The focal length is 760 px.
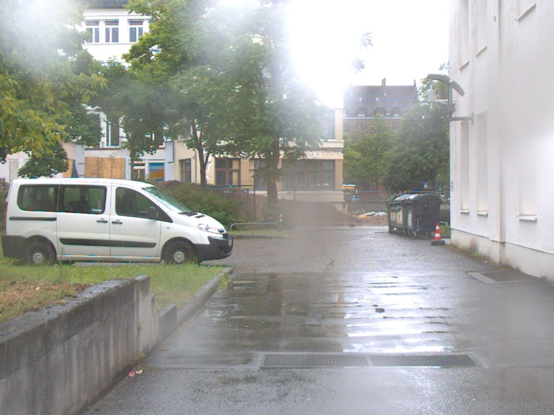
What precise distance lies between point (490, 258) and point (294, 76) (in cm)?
1703

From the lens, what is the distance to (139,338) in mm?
7200

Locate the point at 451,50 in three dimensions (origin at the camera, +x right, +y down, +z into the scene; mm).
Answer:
(4996, -4308, 21539)

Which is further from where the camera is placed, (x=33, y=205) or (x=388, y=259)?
(x=388, y=259)

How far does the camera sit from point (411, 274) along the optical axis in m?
14.3

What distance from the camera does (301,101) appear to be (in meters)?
34.3

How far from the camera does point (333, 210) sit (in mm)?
52940

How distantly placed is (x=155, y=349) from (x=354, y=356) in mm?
2035

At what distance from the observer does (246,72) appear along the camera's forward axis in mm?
30720

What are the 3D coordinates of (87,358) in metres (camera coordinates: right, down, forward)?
(-1.37, 1.04, 5.53)

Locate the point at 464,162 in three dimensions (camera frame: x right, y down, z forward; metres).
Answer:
(5.04, -1.14, 20.22)

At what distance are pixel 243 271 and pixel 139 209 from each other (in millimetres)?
2516

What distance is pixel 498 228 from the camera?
16.0 metres

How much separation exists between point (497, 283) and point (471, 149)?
6.75 metres

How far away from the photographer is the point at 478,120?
18167 millimetres

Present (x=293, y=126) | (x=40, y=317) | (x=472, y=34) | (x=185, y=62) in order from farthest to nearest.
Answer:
(x=185, y=62)
(x=293, y=126)
(x=472, y=34)
(x=40, y=317)

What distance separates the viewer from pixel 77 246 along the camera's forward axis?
1605 centimetres

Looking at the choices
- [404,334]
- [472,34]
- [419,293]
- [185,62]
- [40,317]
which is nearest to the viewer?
[40,317]

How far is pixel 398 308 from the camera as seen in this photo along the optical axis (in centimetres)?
1077

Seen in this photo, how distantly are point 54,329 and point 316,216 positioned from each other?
46732 millimetres

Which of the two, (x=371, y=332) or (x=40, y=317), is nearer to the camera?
(x=40, y=317)

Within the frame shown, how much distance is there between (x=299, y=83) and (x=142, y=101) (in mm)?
6462

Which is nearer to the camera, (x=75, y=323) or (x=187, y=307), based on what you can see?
(x=75, y=323)
